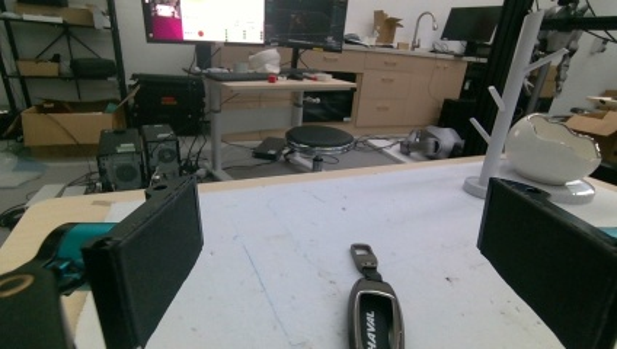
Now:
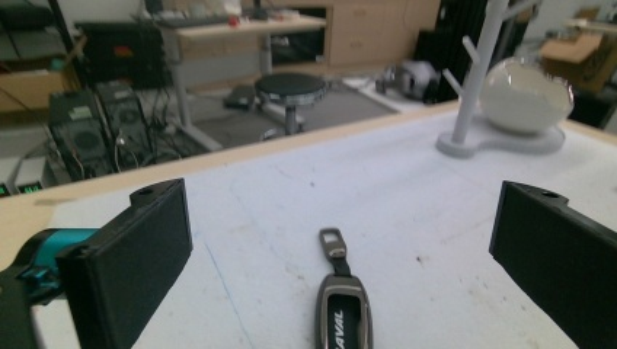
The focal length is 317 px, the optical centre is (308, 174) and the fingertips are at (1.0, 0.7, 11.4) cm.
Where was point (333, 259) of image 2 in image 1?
[365, 269]
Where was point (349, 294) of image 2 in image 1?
[381, 295]
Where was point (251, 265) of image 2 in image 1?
[285, 267]
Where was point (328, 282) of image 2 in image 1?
[359, 286]
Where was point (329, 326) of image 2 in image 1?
[361, 322]
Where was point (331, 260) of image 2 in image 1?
[361, 270]
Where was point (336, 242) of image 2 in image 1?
[367, 255]
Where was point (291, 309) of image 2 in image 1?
[323, 306]
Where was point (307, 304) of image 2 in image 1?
[339, 305]
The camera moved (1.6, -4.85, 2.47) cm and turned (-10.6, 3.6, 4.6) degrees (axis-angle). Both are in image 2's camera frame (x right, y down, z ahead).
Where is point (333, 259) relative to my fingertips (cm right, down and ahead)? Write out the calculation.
In image 1: (365, 269)
Lens distortion: small
Corrected for the turn = (365, 269) rotated by (10.6, -3.6, -4.6) degrees = (348, 203)
Parallax in y = 203 - 259 = -56 px
Pixels from centre = 203 - 174 = 29 px
Depth = (focal length · move down - pixels from centre · move ahead) / parallax = (317 · (-4.85) - 29 · 2.47) / (-56) = (-1537.45 - 71.63) / (-56) = -1609.08 / (-56) = 28.7 cm
Right of the camera = (x - centre x) · depth / focal length = (333 - 308) · 28.7 / 317 = 2.3 cm
Down from the camera = (y - centre y) · depth / focal length = (259 - 174) · 28.7 / 317 = 7.7 cm
Offset = (right, down, depth) - fingertips = (2.3, 7.7, 28.7) - (1.0, 0.7, 11.4) = (1.3, 7.0, 17.3) cm
Would closing now pinch that exact spot? no
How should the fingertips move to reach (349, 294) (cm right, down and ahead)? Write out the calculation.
In image 1: (381, 295)
Lens distortion: small
Corrected for the turn = (381, 295) rotated by (10.6, -3.6, -4.6) degrees = (364, 226)
Parallax in y = 226 - 294 = -68 px
Pixels from centre = 226 - 174 = 52 px
Depth = (focal length · move down - pixels from centre · move ahead) / parallax = (317 · (-4.85) - 52 · 2.47) / (-68) = (-1537.45 - 128.44) / (-68) = -1665.89 / (-68) = 24.5 cm
Right of the camera = (x - centre x) · depth / focal length = (349 - 308) · 24.5 / 317 = 3.2 cm
Down from the camera = (y - centre y) · depth / focal length = (294 - 174) · 24.5 / 317 = 9.3 cm
Offset = (right, down, depth) - fingertips = (3.2, 9.3, 24.5) - (1.0, 0.7, 11.4) = (2.2, 8.6, 13.1) cm
Would closing now pinch that exact spot? no
